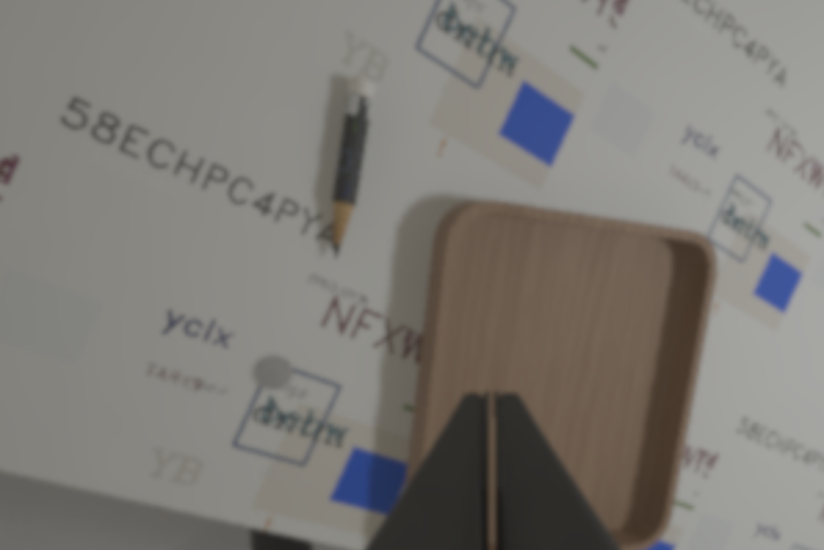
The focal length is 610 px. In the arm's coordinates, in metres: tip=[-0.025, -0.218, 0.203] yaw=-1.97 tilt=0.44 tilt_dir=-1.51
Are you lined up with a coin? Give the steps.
Coin: at (275, 371)
Going straight down, the gripper lands at: (311, 267)
Gap right in the picture ≈ -0.024 m
Gap up in the picture ≈ -0.059 m
Picture right, in the arm's axes = (cos(yaw), sin(yaw)) = (cos(-1.97), sin(-1.97)) = (-0.389, -0.921)
Picture up, in the arm's axes = (-sin(yaw), cos(yaw)) = (0.921, -0.389)
Move = gap right * picture right + gap up * picture up = -0.024 * (-0.389, -0.921) + (-0.059) * (0.921, -0.389) = (-0.045, 0.045) m
Goal = tip + move = (-0.025, -0.218) + (-0.045, 0.045) = (-0.070, -0.173) m
Length of the move = sqrt((-0.045)^2 + 0.045^2) = 0.064 m
Lined up (within 0.02 m)? 0.064 >= 0.02, so no
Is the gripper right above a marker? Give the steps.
Marker: at (352, 153)
Going straight down, the gripper lands at: (311, 267)
Gap right in the picture ≈ 0.024 m
Gap up in the picture ≈ 0.062 m
Picture right, in the arm's axes = (cos(yaw), sin(yaw)) = (cos(-1.97), sin(-1.97)) = (-0.389, -0.921)
Picture up, in the arm's axes = (-sin(yaw), cos(yaw)) = (0.921, -0.389)
Move = gap right * picture right + gap up * picture up = 0.024 * (-0.389, -0.921) + 0.062 * (0.921, -0.389) = (0.048, -0.046) m
Goal = tip + move = (-0.025, -0.218) + (0.048, -0.046) = (0.023, -0.264) m
Length of the move = sqrt(0.048^2 + (-0.046)^2) = 0.066 m
Lined up (within 0.02 m)? 0.066 >= 0.02, so no
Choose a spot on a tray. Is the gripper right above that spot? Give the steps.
Tray: at (570, 346)
Going straight down, the gripper lands at: (311, 267)
Gap right in the picture ≈ 0.169 m
Gap up in the picture ≈ -0.064 m
Picture right, in the arm's axes = (cos(yaw), sin(yaw)) = (cos(-1.97), sin(-1.97)) = (-0.389, -0.921)
Picture up, in the arm's axes = (-sin(yaw), cos(yaw)) = (0.921, -0.389)
Move = gap right * picture right + gap up * picture up = 0.169 * (-0.389, -0.921) + (-0.064) * (0.921, -0.389) = (-0.125, -0.131) m
Goal = tip + move = (-0.025, -0.218) + (-0.125, -0.131) = (-0.150, -0.349) m
Length of the move = sqrt((-0.125)^2 + (-0.131)^2) = 0.181 m
Lined up (within 0.02 m)? 0.181 >= 0.02, so no
